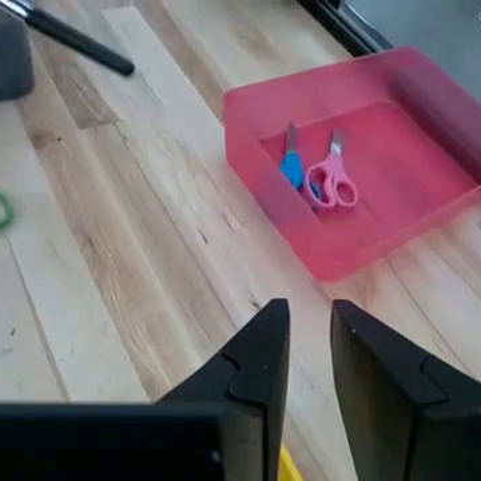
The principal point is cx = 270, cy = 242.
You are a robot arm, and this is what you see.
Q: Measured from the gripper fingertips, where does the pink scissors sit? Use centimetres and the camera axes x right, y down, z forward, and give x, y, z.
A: (5.8, -6.6, 31.7)
